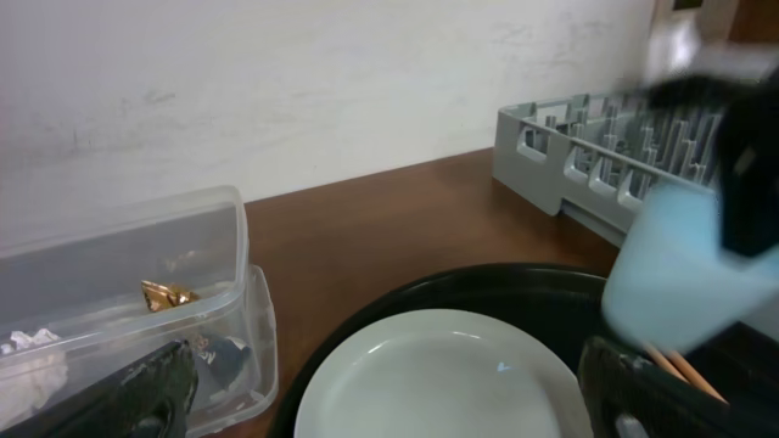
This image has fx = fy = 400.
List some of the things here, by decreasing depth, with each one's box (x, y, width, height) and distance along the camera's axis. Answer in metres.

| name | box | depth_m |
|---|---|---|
| gray dish rack | [493, 94, 228, 152] | 0.425 |
| clear plastic container | [0, 187, 278, 249] | 0.387 |
| gold foil wrapper | [141, 281, 59, 32] | 0.372 |
| black round tray | [268, 263, 348, 175] | 0.353 |
| white plate | [295, 310, 297, 128] | 0.299 |

